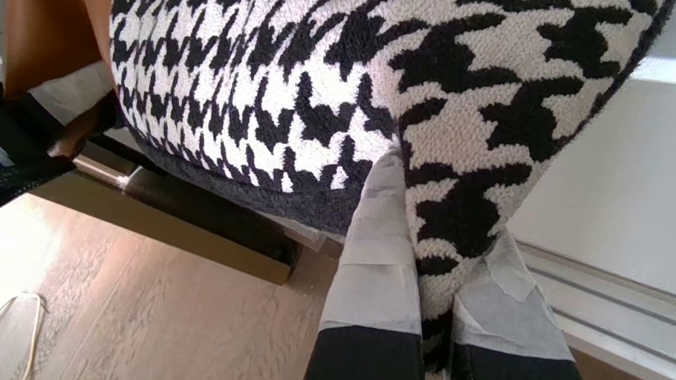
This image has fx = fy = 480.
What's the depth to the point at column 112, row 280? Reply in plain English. The point at column 112, row 280 lies at roughly 132.9 cm from the camera.
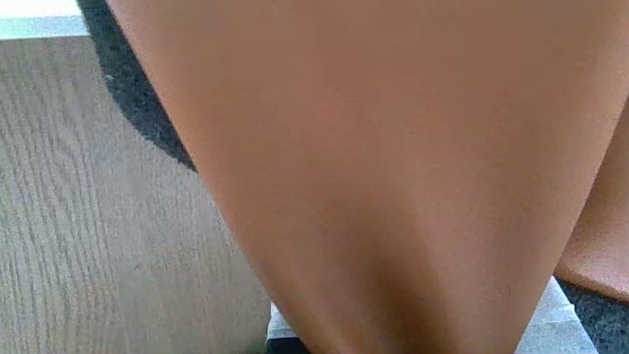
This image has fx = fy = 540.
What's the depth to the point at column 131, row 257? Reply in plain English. The point at column 131, row 257 lies at roughly 49.9 cm from the camera.
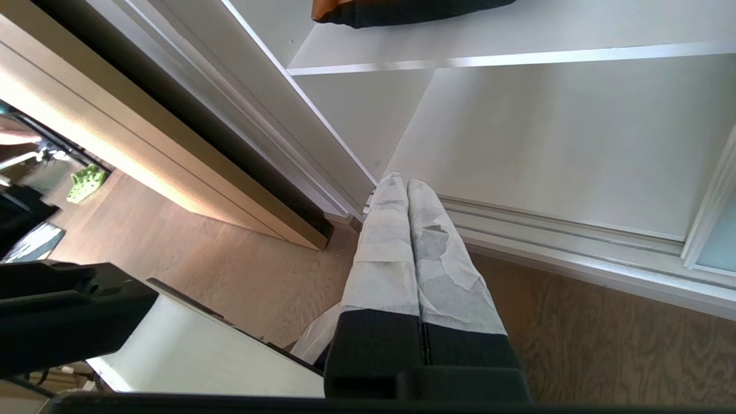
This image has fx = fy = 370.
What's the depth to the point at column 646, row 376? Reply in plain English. The point at column 646, row 376 lies at roughly 69.0 cm from the camera.
